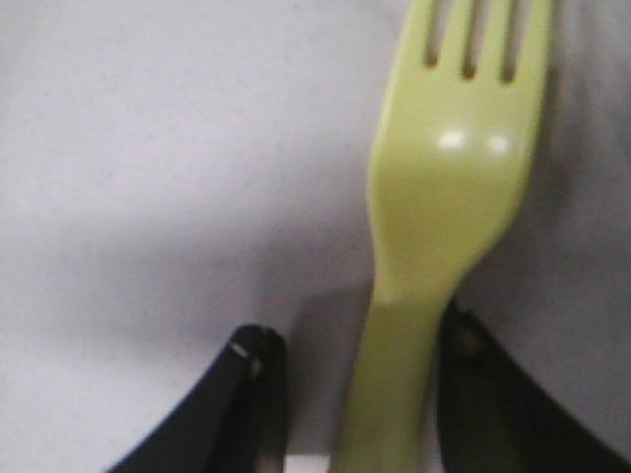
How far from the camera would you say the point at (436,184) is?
11.1cm
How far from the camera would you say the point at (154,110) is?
12.8cm
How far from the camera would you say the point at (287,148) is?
12.7cm
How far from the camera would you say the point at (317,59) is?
12.2cm
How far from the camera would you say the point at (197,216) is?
13.2cm
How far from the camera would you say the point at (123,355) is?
14.2cm
